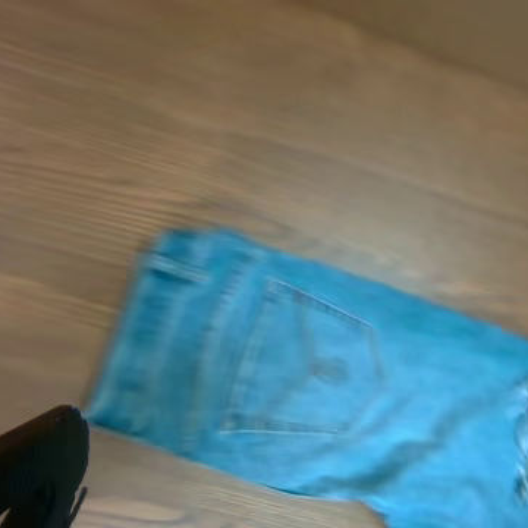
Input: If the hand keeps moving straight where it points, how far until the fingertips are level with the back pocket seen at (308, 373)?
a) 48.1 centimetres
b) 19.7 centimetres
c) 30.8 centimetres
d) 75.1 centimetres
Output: c
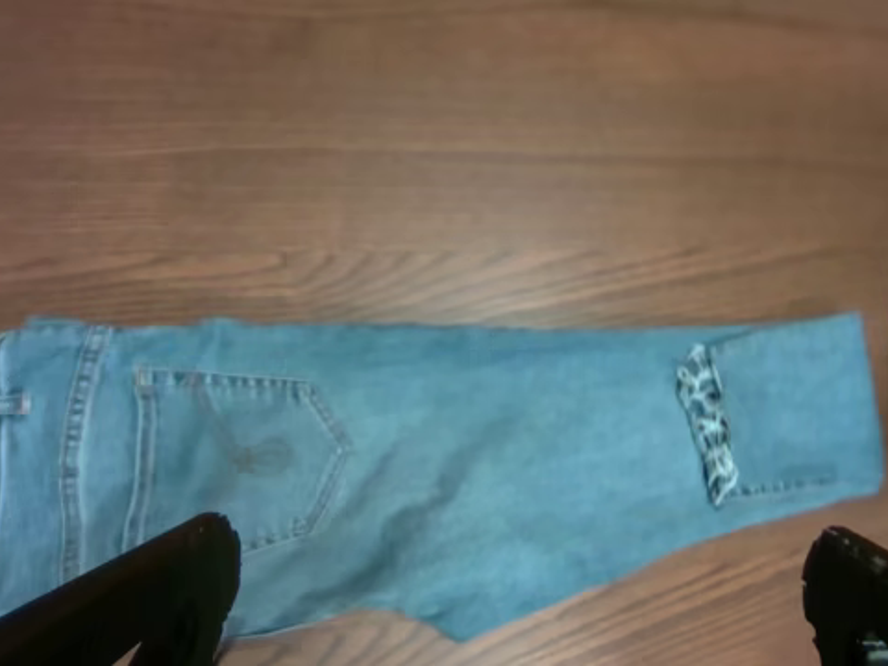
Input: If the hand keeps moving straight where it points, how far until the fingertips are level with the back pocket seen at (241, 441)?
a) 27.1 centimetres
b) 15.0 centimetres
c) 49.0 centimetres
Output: a
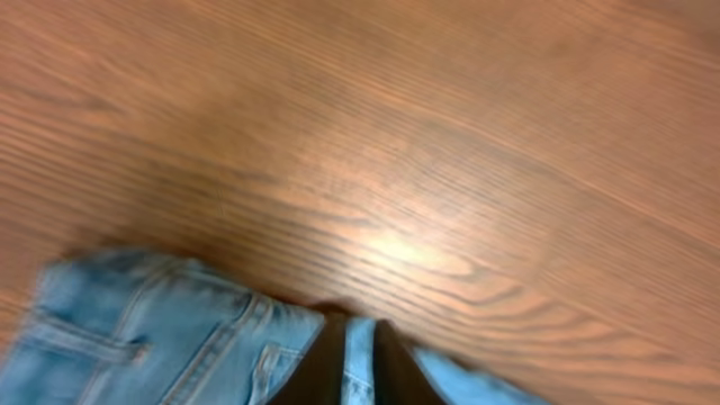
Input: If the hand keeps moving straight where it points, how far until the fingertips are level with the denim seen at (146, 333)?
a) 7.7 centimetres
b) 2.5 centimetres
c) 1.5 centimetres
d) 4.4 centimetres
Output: a
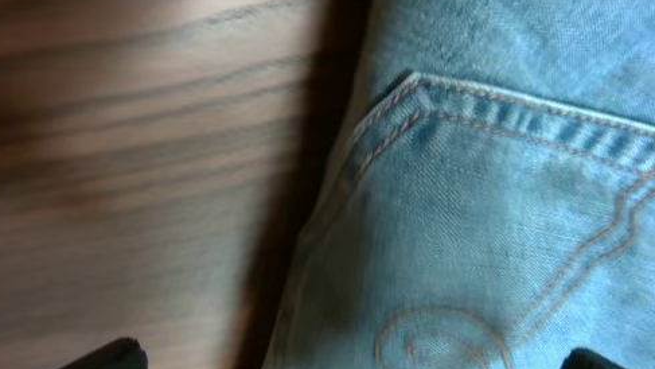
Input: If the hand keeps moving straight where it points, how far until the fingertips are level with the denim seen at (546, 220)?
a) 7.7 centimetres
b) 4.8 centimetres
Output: a
